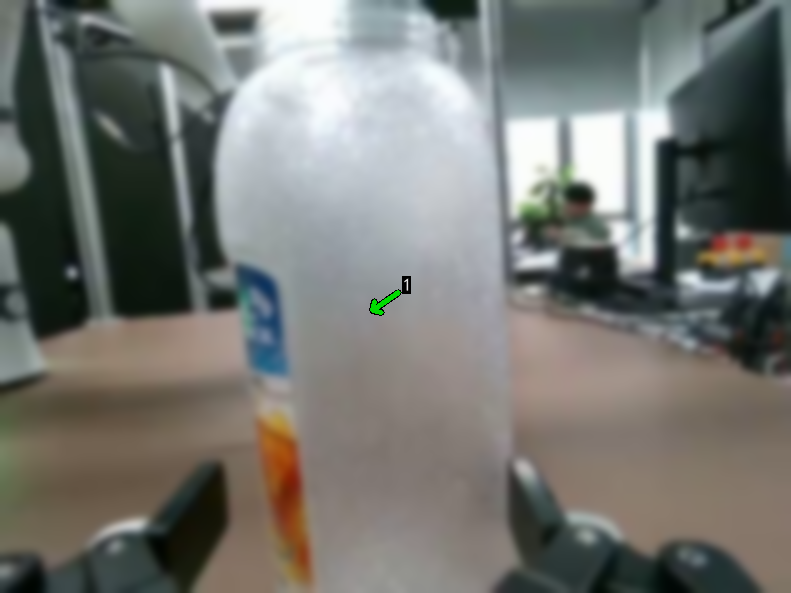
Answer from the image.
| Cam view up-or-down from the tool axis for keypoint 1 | Up |
